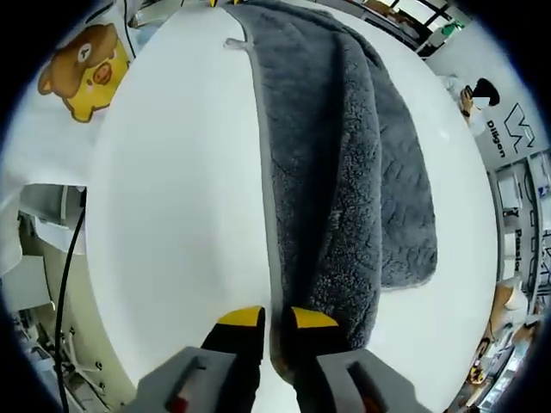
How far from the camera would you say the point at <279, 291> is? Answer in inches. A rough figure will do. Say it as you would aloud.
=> five inches
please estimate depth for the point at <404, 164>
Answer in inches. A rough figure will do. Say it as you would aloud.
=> seven inches
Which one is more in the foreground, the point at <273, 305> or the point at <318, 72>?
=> the point at <273, 305>
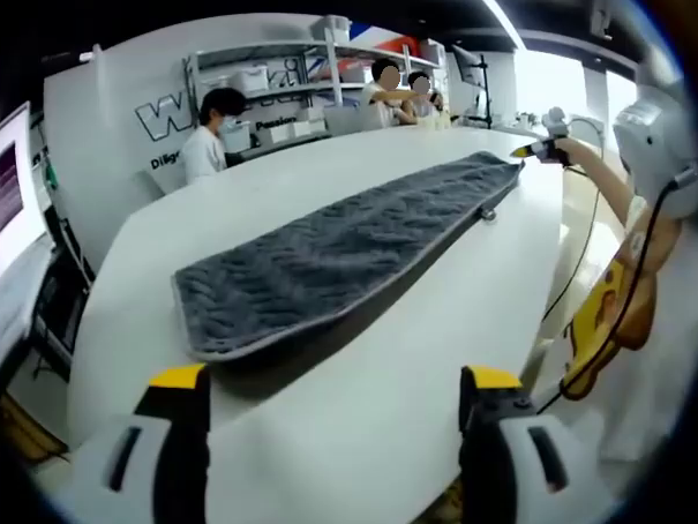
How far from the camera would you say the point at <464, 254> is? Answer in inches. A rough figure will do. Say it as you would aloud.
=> ten inches
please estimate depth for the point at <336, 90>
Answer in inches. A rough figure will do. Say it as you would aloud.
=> eighty-eight inches
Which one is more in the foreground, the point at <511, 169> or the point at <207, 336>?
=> the point at <207, 336>
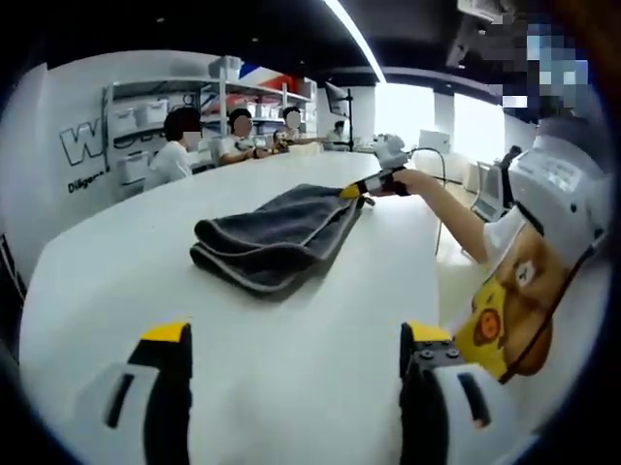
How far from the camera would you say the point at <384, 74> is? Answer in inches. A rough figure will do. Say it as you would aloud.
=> one hundred fifty-nine inches
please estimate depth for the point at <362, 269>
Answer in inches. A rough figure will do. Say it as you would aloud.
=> eleven inches
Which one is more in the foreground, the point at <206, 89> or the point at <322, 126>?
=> the point at <206, 89>
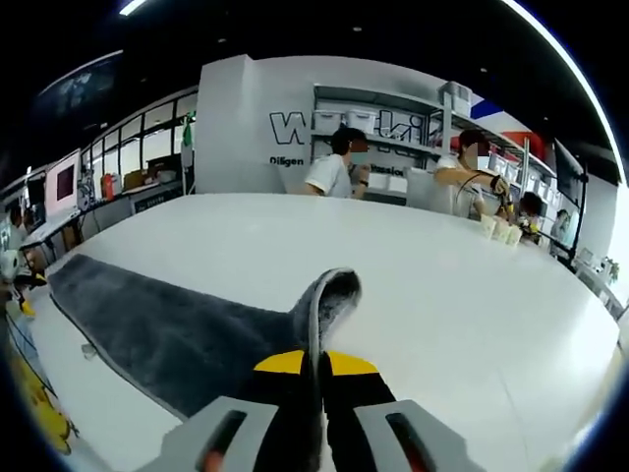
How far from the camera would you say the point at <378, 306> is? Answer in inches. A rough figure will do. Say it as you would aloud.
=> twelve inches
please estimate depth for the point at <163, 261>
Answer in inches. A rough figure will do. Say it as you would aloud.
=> fifteen inches
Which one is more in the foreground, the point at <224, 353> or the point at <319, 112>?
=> the point at <224, 353>
